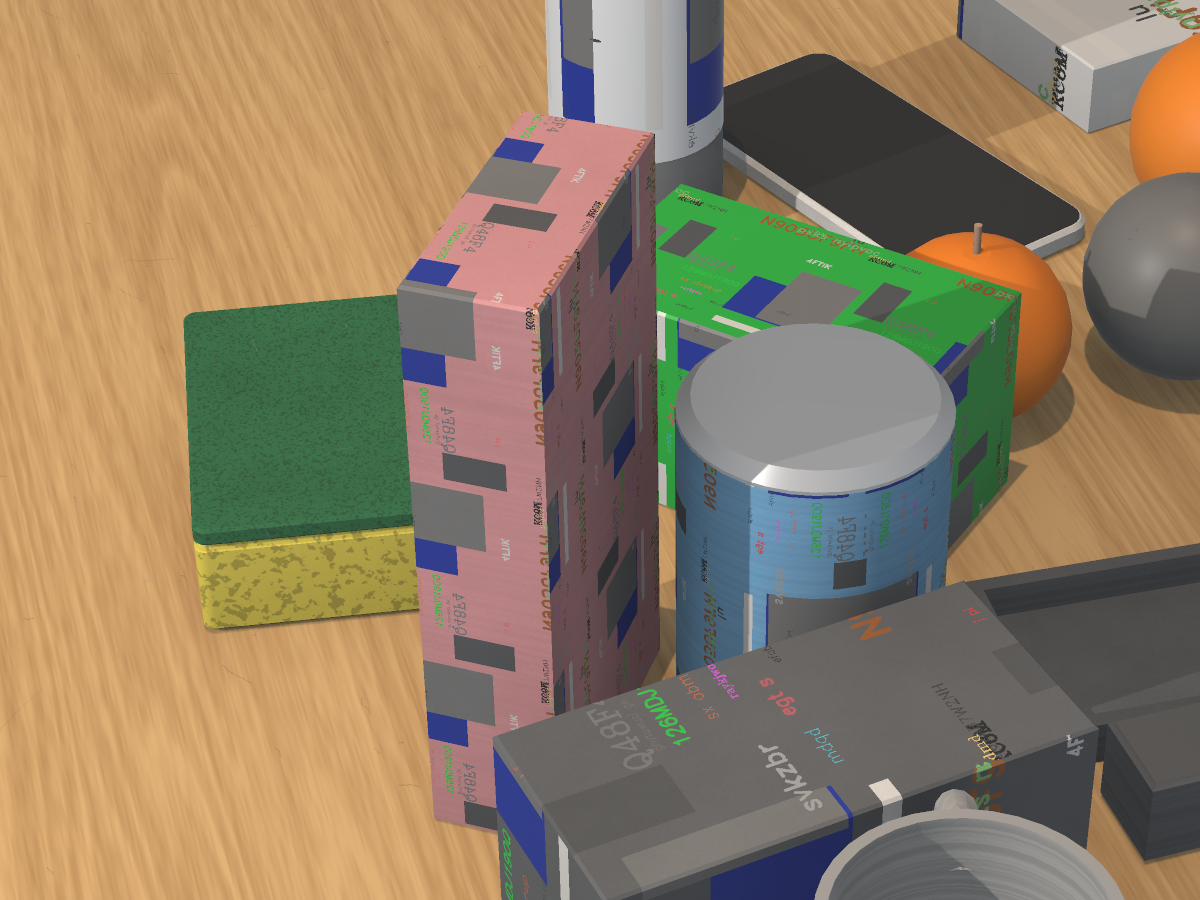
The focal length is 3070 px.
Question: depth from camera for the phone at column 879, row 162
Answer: about 109.2 cm

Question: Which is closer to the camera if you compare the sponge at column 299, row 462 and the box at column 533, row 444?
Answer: the box

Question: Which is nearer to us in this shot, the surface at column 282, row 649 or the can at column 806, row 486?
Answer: the can at column 806, row 486

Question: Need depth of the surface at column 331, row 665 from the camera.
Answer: about 89.2 cm

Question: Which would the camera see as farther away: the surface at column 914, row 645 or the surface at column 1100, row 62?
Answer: the surface at column 1100, row 62

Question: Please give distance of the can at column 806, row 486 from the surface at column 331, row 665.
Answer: about 18.0 cm

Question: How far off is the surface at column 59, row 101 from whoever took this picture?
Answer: about 115.4 cm

